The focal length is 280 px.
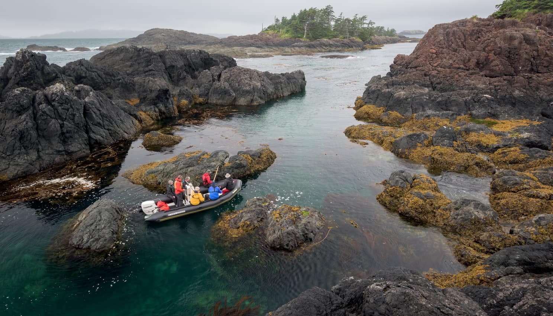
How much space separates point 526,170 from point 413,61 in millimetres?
30924

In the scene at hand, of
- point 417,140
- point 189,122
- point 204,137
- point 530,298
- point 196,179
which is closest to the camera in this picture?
point 530,298

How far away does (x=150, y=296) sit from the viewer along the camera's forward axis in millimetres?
12867

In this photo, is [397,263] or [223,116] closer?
[397,263]

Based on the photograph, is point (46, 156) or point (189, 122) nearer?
point (46, 156)

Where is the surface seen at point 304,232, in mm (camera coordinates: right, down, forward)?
(1617, 4260, 16016)

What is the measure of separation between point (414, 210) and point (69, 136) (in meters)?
30.2

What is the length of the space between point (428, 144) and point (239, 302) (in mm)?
22795

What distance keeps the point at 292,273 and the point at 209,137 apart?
74.4 feet

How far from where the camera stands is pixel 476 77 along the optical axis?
3688cm

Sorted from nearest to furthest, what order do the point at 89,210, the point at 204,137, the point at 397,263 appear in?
the point at 397,263
the point at 89,210
the point at 204,137

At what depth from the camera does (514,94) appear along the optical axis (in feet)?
106

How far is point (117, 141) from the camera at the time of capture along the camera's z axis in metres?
31.3

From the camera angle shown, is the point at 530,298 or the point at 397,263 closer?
the point at 530,298

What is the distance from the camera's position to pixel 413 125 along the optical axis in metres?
34.2

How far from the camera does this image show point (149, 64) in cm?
5244

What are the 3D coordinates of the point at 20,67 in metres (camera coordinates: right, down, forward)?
(-30.71, -10.83, 33.84)

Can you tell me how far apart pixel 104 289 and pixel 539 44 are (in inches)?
1969

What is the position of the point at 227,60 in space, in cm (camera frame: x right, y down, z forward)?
(-1138, -2263, 6506)

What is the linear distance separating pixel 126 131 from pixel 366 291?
106 feet

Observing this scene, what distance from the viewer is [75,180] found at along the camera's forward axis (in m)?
22.6

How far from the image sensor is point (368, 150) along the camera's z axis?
2875 centimetres

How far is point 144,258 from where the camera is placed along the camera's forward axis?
1509 cm
